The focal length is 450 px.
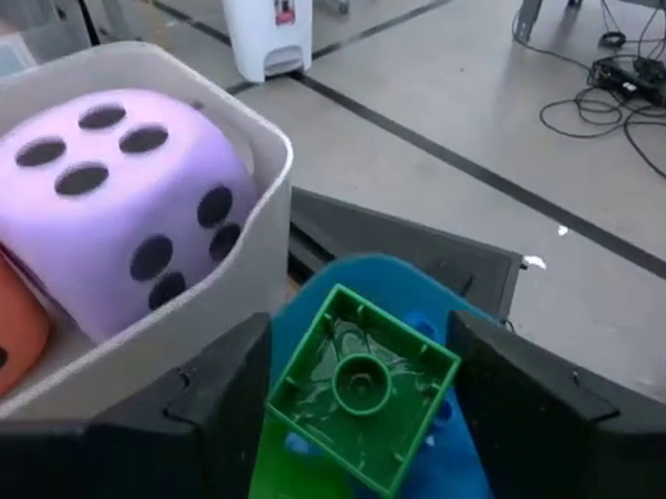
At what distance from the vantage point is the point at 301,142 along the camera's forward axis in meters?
1.720

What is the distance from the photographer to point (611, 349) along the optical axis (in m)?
1.132

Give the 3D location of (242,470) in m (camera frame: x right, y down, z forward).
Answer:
(-0.016, 0.039, 0.077)

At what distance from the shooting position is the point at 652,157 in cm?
164.8

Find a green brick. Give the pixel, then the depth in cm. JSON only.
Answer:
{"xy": [362, 388], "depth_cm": 10.4}

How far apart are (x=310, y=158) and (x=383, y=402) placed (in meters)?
1.601

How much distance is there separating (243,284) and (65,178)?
68 millimetres

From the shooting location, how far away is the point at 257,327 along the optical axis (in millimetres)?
93

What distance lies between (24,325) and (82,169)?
0.068 metres

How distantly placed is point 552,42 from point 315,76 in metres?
1.220

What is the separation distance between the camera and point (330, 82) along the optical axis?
202.7 centimetres

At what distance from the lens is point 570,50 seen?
2219mm

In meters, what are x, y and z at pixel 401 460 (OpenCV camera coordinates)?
(0.015, 0.045, 0.096)

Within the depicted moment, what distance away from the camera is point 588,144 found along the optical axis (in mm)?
1705

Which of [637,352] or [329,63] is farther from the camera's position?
[329,63]

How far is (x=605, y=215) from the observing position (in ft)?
4.753

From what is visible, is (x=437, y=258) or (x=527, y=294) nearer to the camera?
(x=437, y=258)
